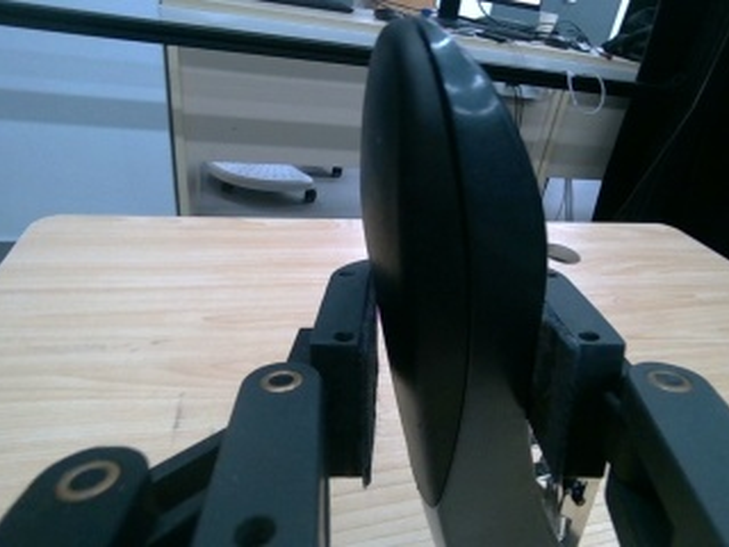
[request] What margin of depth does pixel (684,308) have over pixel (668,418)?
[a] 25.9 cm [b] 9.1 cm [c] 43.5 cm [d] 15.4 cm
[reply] c
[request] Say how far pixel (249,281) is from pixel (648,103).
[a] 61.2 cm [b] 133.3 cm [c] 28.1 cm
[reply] b
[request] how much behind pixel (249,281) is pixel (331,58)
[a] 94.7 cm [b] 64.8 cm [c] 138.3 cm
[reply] b
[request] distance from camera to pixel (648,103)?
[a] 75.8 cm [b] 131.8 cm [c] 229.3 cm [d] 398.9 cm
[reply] b
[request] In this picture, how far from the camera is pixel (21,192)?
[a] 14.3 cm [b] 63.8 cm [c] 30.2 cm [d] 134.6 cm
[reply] d
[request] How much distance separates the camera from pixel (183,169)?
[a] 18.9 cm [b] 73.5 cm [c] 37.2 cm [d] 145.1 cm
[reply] d
